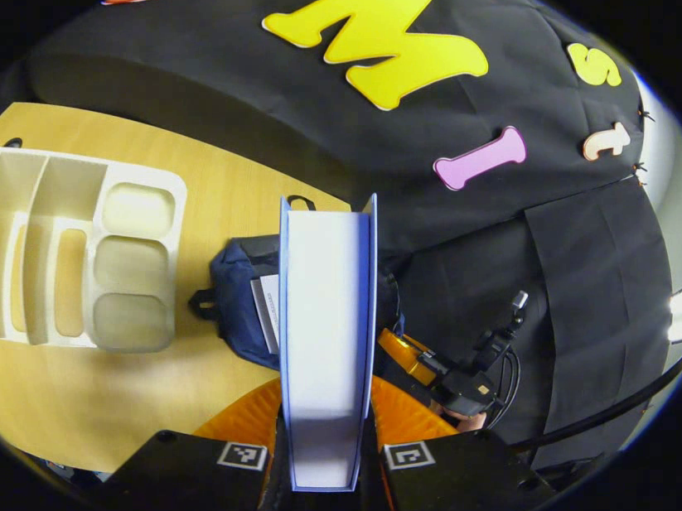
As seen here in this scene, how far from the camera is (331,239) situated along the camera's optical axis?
4.15 inches

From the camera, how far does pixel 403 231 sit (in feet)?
2.966

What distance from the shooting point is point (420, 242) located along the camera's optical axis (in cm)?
93.3

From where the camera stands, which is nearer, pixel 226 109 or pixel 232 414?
pixel 232 414

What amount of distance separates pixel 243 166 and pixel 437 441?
0.675m

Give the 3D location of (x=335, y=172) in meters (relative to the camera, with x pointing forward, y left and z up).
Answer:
(0.664, 0.014, 0.247)

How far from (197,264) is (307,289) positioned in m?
0.425

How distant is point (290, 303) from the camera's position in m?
0.102

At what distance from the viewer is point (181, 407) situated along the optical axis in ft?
1.111

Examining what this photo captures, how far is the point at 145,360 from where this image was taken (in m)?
0.323

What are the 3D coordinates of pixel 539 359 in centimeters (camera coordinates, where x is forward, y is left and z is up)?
(76.2, -80.7, -45.6)

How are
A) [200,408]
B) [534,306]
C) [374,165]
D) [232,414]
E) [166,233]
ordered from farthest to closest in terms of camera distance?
[534,306] → [374,165] → [200,408] → [166,233] → [232,414]

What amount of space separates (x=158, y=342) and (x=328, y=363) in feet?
0.860

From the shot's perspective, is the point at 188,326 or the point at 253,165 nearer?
the point at 188,326

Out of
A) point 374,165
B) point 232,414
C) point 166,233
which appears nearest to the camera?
point 232,414

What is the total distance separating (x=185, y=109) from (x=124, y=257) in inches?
14.70

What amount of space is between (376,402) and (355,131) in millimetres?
551

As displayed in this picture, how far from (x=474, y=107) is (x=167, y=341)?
2.271 ft

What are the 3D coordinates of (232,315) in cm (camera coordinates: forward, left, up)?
(44.4, 19.8, -12.4)

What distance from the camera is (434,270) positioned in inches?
38.10

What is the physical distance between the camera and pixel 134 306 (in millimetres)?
228

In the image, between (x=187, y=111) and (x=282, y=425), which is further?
(x=187, y=111)

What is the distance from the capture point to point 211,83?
329mm
